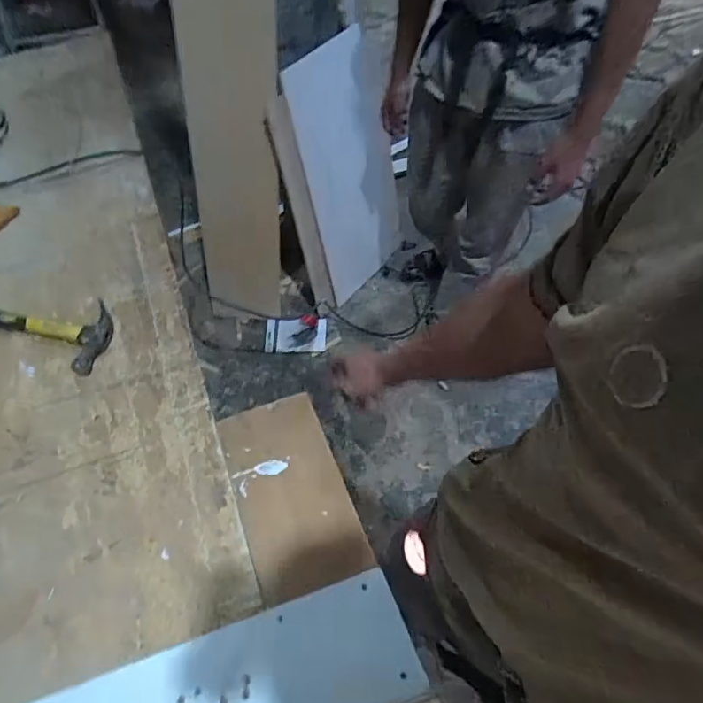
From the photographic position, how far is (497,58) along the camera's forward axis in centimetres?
102.0

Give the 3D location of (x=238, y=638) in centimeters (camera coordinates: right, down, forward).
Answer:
(-12.6, 31.2, 52.4)

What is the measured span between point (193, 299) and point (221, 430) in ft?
3.639

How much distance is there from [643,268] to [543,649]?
23.7 cm

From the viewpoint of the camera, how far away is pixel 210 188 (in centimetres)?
169.9

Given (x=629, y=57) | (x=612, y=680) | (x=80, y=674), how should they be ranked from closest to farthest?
(x=612, y=680), (x=80, y=674), (x=629, y=57)

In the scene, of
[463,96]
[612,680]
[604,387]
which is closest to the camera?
[604,387]

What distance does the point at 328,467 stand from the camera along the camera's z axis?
666mm

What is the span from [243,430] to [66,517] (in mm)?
256

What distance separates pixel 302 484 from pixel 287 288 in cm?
129.0

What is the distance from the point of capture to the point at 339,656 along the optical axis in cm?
52.2

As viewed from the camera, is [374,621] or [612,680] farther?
[374,621]

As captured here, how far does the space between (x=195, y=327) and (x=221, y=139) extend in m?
0.614

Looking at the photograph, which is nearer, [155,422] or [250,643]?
[250,643]

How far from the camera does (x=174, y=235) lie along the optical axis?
1962 mm

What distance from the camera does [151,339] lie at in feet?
2.537

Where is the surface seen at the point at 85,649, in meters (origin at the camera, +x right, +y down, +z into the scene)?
(-0.300, 0.334, 0.517)

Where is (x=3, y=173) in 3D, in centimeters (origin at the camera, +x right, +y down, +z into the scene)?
(-81.4, -41.5, 107.1)

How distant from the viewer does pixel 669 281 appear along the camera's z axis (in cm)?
20.9

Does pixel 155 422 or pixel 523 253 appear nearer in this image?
pixel 155 422

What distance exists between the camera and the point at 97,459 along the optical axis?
65.0cm

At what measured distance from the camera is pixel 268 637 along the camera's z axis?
20.74 inches

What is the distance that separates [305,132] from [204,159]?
1.096 feet
